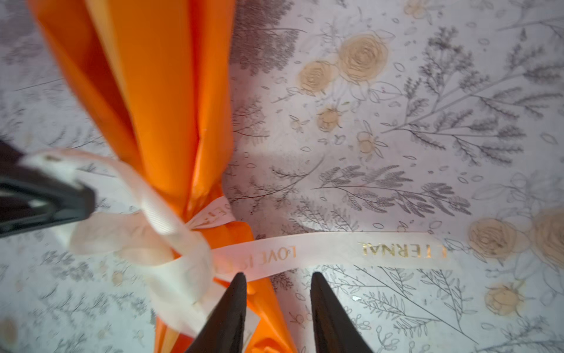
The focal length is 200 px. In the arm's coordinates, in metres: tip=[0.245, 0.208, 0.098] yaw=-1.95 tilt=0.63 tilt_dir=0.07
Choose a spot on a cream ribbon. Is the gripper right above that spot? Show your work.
Cream ribbon: pixel (335, 249)
Where the gripper would land: (305, 241)
Error right in the picture ≈ 0.026 m
Error up in the picture ≈ -0.005 m
Picture right, in the arm's axes = (cos(yaw), sin(yaw)) = (cos(-1.95), sin(-1.95)) = (-0.370, -0.929)
Picture up, in the arm's axes = (-sin(yaw), cos(yaw)) = (0.929, -0.370)
Move = error right × picture right + error up × picture up = 0.026 × (-0.370, -0.929) + (-0.005) × (0.929, -0.370) = (-0.014, -0.022) m
Target = tip + move = (0.245, 0.208) + (-0.014, -0.022) = (0.231, 0.186) m
Length of the move = √((-0.014)² + (-0.022)²) = 0.026 m
Lined up (within 0.02 m)? 0.026 ≥ 0.02, so no
